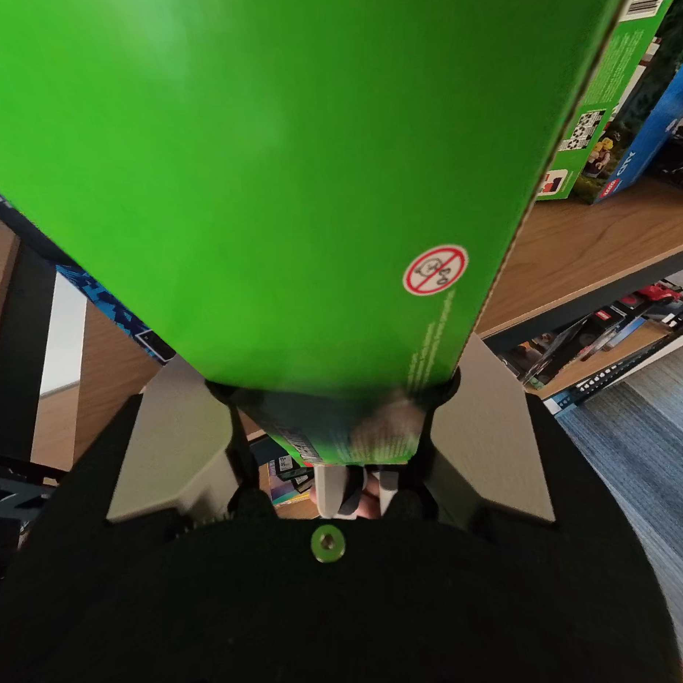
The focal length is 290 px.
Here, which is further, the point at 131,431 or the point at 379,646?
the point at 131,431

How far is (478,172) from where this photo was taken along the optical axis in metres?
0.043

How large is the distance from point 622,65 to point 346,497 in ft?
1.424

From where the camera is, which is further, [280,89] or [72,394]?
[72,394]

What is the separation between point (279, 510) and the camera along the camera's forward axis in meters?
0.624

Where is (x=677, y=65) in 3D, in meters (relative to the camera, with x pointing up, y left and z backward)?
(0.230, -0.280, -0.247)

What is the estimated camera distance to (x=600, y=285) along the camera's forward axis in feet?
0.937

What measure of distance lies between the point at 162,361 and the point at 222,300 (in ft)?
0.707

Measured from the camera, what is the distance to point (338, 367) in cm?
8.4

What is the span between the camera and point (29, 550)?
53mm

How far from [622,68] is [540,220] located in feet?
0.423

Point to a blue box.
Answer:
[648,139]

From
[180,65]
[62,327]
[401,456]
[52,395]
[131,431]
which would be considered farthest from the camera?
[52,395]

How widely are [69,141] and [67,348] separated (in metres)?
1.009

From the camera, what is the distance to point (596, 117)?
0.282 metres

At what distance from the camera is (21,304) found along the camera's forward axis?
0.334 m

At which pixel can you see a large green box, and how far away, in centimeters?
[252, 158], 4.2 centimeters

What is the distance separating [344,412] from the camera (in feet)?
0.357

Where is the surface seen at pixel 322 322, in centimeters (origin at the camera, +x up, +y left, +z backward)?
(0.5, 0.4, -6.9)

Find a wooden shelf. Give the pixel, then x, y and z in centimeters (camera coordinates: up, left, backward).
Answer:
(579, 253), at (9.0, -24.4, -30.3)
